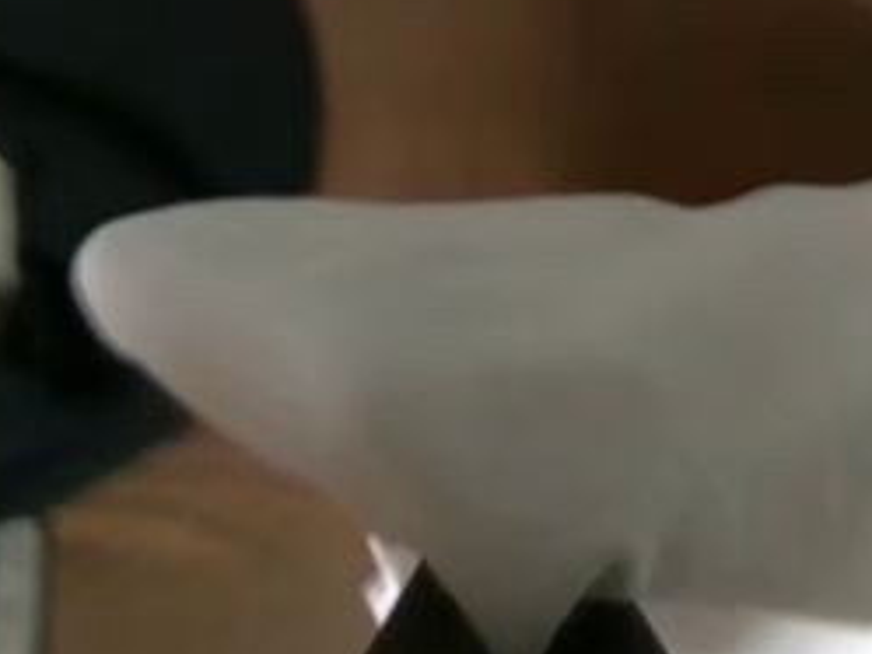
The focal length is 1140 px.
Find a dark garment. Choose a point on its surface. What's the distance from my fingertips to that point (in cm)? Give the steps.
Where the fingertips would meet: pixel (509, 585), depth ≈ 9.5 cm
Dark garment: pixel (110, 26), depth ≈ 39.1 cm
Forward = object depth − fingertip depth = 39.1 − 9.5 = 29.6 cm
Right of the fingertips ≈ -14.0 cm
Down from the fingertips ≈ -8.8 cm
Total distance = √(forward² + right² + down²) = √(29.6² + (-14.0)² + (-8.8)²) = 33.9 cm
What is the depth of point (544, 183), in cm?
38.3
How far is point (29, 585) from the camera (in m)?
0.36
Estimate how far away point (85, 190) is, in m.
0.36
